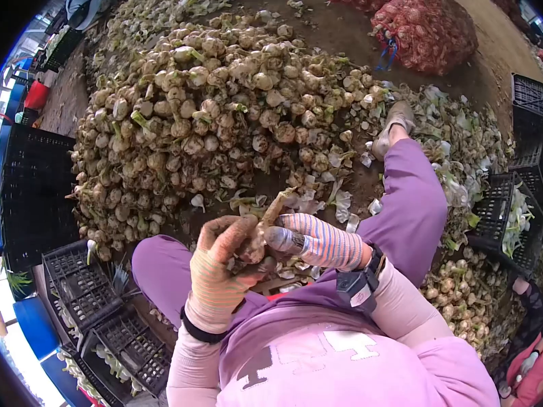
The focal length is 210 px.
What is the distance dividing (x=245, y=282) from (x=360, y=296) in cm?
13.5

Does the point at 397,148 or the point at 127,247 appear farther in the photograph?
the point at 127,247

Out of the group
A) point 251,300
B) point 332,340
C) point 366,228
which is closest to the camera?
point 332,340

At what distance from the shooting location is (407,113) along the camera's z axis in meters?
0.53

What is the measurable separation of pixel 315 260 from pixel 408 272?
0.545 ft

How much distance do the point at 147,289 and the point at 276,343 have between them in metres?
0.30

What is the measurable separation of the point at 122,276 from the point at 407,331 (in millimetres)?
827

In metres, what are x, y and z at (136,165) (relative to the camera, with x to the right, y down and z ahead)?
(-0.353, -0.102, 0.455)

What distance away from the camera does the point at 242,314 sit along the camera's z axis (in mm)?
372

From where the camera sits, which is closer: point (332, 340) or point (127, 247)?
point (332, 340)

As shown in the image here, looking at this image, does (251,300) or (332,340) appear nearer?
(332,340)

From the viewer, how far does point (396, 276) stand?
0.785 ft

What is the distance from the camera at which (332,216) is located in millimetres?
607

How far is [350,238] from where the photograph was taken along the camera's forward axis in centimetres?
24.0

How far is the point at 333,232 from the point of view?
23.3 cm

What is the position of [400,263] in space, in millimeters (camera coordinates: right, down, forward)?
(191, 88, 260)

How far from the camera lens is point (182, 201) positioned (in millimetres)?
654

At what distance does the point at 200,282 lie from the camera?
0.676 ft

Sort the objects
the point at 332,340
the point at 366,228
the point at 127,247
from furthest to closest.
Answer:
1. the point at 127,247
2. the point at 366,228
3. the point at 332,340

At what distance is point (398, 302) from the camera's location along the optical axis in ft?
0.74

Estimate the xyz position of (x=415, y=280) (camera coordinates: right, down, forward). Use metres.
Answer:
(0.220, 0.117, 0.249)

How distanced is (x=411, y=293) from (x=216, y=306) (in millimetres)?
264

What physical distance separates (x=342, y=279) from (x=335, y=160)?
42.1 centimetres
